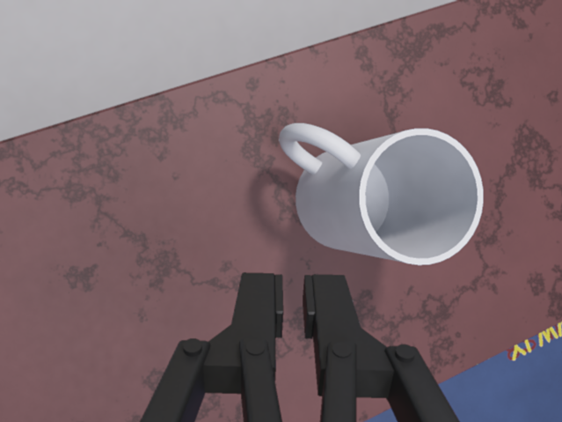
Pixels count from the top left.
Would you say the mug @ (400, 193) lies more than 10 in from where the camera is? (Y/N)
Y
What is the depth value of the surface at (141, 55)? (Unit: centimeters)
Depth: 122.3 cm.
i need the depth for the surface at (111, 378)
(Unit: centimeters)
Around 36.6 cm.
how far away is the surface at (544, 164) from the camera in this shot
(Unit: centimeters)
The surface at (544, 164) sits about 45.2 cm away.
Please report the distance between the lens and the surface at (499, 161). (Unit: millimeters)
The surface at (499, 161) sits about 441 mm away.
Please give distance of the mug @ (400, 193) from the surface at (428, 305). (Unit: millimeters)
They're about 89 mm apart.
